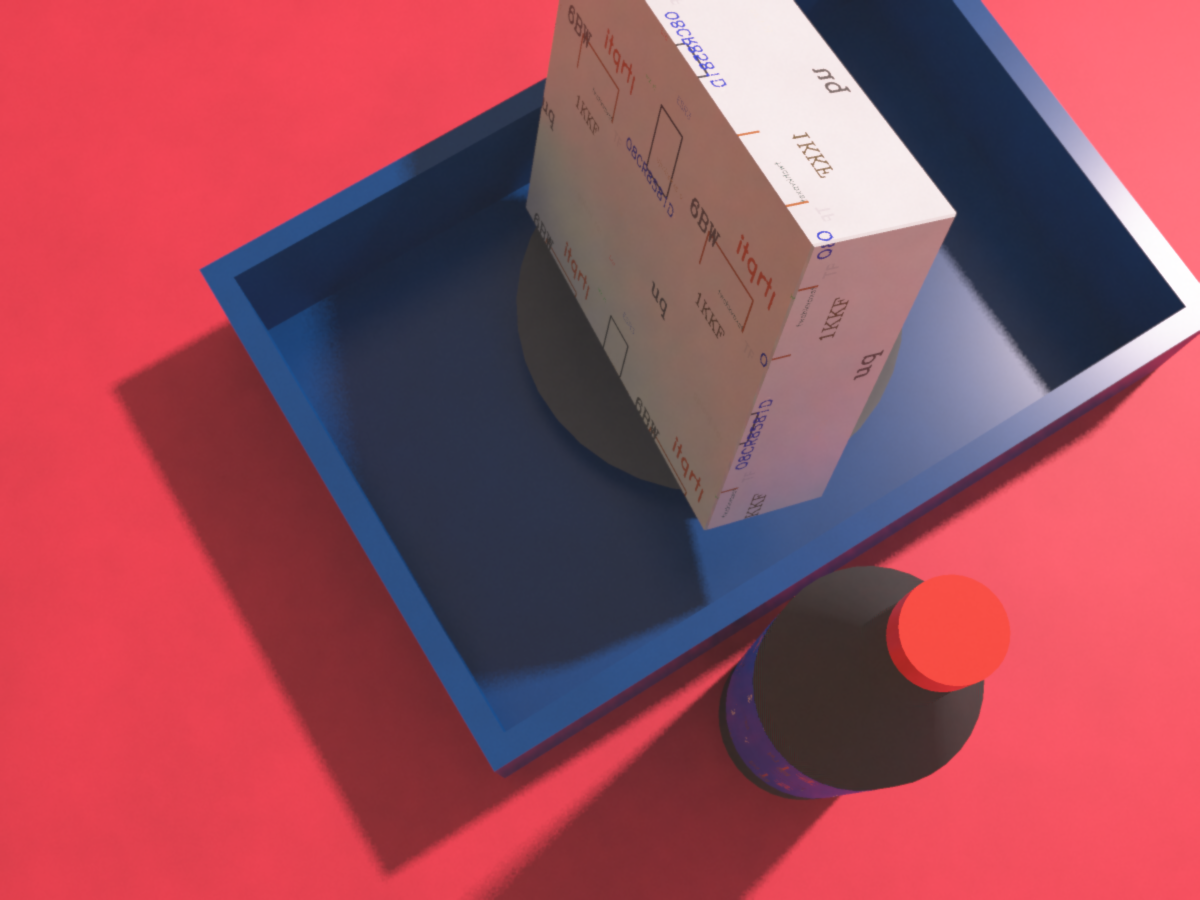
the box at x=730, y=234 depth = 53 cm
viewer distance to the bottle at x=863, y=683 = 45 cm
point x=232, y=307 observed depth = 65 cm
farther item, point x=576, y=50 vs point x=147, y=132 = Point x=147, y=132
viewer distance to point x=981, y=481 = 71 cm
point x=400, y=514 range from camera = 70 cm
point x=972, y=141 depth (from camera) = 75 cm
point x=645, y=506 camera range = 71 cm
